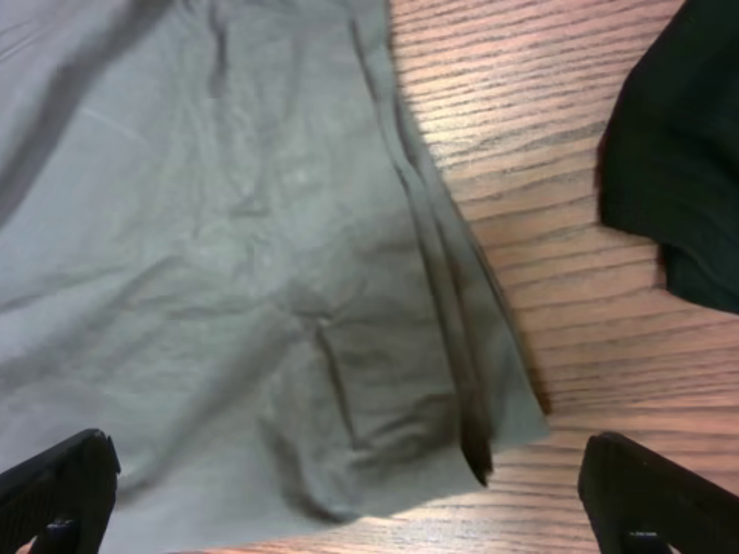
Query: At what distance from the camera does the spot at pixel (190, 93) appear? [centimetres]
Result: 22.4 centimetres
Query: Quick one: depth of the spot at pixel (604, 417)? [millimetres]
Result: 215 millimetres
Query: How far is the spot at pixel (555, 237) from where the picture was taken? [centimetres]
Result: 20.7 centimetres
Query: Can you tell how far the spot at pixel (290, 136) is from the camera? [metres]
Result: 0.219 metres
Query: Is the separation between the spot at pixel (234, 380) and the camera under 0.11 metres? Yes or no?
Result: No
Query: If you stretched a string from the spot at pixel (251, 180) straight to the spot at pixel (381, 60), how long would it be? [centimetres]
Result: 7.7 centimetres
